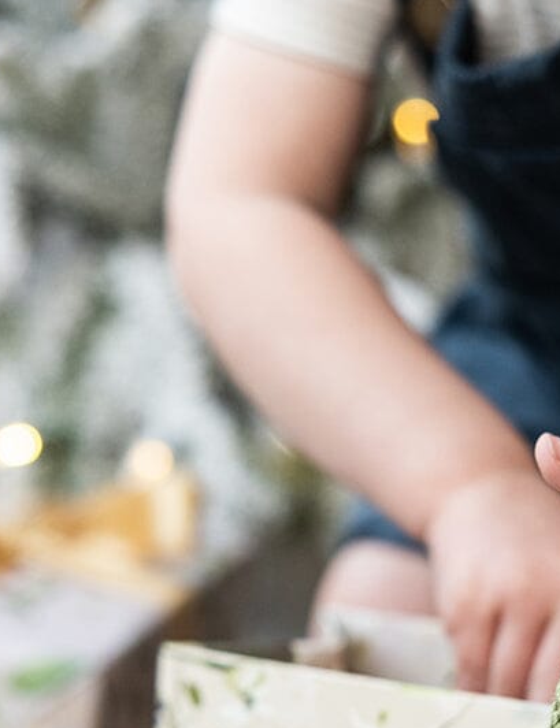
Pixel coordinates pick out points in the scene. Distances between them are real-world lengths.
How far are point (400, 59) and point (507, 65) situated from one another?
1.13 feet

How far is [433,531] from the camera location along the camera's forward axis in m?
0.54

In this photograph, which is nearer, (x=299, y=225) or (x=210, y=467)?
(x=299, y=225)

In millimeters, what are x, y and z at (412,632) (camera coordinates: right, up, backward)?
(42, -85, -546)

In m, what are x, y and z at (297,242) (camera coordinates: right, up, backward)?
(0.01, 0.04, -0.63)

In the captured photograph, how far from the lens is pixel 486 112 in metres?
0.66

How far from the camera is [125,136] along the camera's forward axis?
1046mm

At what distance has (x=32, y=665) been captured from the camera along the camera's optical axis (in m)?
0.77

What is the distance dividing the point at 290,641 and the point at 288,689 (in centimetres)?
4

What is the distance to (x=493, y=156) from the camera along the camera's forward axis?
2.22 ft

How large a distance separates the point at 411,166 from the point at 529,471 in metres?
0.52

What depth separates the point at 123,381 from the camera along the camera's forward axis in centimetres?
102

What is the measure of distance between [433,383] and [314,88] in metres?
0.15

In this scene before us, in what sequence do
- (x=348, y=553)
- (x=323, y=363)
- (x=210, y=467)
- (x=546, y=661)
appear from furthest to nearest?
(x=210, y=467) → (x=348, y=553) → (x=323, y=363) → (x=546, y=661)

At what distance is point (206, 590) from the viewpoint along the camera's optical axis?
871mm

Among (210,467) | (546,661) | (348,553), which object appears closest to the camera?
(546,661)

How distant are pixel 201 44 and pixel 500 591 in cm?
58

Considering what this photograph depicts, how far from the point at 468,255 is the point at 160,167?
0.20 m

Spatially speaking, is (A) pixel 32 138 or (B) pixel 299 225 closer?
(B) pixel 299 225

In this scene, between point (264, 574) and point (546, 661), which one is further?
point (264, 574)

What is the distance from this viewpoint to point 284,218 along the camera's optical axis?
2.09 ft

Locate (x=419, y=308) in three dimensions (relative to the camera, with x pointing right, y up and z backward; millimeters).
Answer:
(79, 31, -986)

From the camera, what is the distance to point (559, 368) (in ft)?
2.44
